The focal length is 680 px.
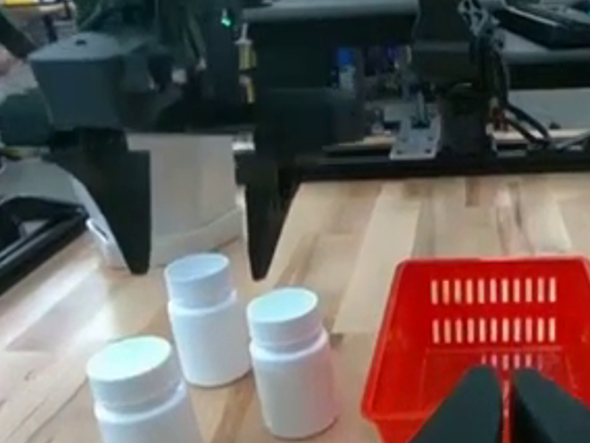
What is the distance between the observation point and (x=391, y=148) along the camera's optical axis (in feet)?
2.063

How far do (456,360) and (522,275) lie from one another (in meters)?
0.057

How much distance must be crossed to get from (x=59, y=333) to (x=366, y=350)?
20.4 cm

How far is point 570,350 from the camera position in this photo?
0.325 m

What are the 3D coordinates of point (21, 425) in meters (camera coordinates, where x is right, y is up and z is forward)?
(-0.139, -0.107, 0.381)

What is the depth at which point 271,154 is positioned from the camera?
315mm

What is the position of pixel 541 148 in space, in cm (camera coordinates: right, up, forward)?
(21.8, 6.6, 57.5)

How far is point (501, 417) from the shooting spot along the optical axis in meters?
0.081

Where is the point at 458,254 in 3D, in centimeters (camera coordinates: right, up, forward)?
(11.2, -2.2, 45.1)

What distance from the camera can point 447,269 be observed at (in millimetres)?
340

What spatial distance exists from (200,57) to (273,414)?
16.3cm

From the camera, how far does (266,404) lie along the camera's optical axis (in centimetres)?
31.7

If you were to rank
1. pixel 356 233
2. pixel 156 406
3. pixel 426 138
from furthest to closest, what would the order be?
1. pixel 426 138
2. pixel 356 233
3. pixel 156 406

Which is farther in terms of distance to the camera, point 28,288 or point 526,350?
point 28,288

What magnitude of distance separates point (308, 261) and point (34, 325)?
0.181m

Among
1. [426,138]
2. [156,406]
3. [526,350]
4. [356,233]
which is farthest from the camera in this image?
[426,138]

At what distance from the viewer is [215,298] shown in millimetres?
336

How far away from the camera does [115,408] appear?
281 mm

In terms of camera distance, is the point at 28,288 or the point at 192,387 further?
the point at 28,288

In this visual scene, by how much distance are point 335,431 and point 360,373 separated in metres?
0.044

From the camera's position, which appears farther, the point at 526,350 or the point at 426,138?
the point at 426,138

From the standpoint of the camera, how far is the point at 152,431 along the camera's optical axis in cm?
28.6

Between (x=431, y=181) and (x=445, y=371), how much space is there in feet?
0.869
